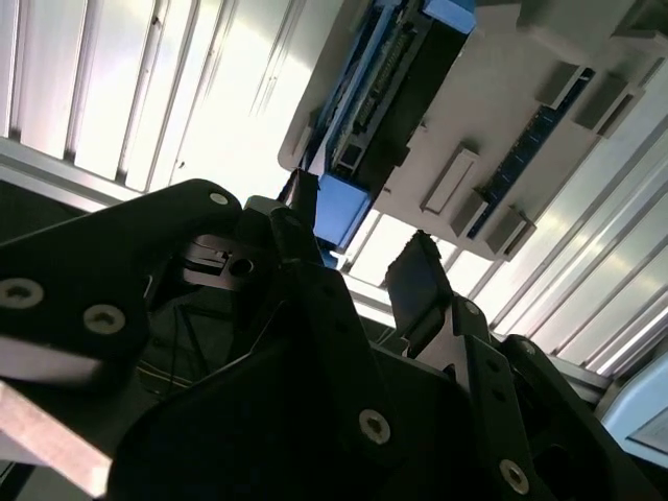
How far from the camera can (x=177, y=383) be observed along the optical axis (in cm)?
150.5

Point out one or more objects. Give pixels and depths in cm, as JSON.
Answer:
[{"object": "disk", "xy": [342, 209], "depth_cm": 16.5}]

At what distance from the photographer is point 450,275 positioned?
373mm

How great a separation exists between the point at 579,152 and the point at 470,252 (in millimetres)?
111

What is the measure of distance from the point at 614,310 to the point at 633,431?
0.474ft

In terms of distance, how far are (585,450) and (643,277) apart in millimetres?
366

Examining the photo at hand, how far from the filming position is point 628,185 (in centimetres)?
33.1

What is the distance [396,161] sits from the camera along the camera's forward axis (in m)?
0.16

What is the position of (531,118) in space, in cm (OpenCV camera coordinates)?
(14.4, -9.4, 29.6)

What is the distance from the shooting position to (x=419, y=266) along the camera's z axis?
14.0 centimetres

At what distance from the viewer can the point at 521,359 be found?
111mm

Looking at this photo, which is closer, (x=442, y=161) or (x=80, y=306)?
(x=80, y=306)

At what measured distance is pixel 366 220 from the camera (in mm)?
346

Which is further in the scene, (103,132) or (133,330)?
(103,132)

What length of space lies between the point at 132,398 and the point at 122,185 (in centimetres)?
30.6

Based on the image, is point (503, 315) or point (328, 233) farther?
point (503, 315)

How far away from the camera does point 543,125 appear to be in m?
0.28

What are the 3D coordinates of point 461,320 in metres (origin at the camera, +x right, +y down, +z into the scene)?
(0.035, 0.019, 0.111)
